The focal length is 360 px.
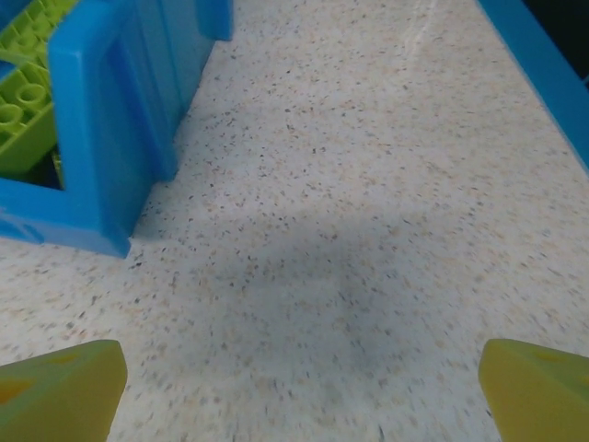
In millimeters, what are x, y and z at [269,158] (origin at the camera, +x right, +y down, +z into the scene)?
(-18, -43, 238)

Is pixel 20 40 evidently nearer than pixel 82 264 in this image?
No

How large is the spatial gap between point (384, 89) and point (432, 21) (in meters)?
0.111

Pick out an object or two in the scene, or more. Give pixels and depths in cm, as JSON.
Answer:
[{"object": "tray wall", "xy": [101, 138], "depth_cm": 13.1}, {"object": "green legos", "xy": [24, 101], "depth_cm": 17.6}]

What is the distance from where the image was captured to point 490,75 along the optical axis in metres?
0.302

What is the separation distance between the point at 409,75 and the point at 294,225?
170 millimetres

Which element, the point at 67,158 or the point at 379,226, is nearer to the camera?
the point at 67,158

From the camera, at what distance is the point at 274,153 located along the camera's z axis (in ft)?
0.788

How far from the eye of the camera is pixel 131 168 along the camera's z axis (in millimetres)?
178

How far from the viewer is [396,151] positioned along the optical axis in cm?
25.2

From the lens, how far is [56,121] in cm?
12.0

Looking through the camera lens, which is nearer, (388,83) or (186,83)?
(186,83)

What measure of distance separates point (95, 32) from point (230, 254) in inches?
4.82

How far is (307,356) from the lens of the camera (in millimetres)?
184

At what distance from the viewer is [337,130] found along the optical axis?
255 millimetres

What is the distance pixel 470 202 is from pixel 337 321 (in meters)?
0.125

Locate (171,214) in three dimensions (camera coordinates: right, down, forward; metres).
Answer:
(-0.073, -0.006, 0.212)

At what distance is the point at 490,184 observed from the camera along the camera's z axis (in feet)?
0.814
